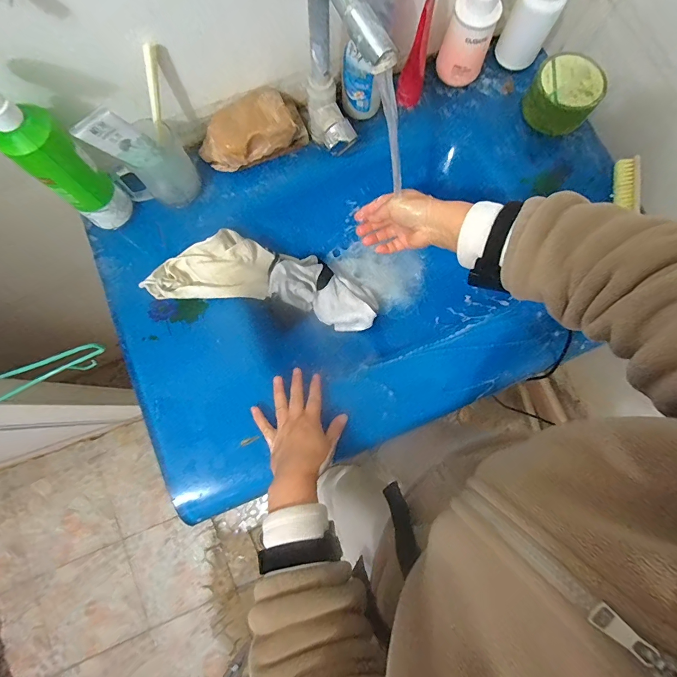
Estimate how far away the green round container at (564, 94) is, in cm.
56.1
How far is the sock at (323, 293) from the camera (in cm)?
60.3
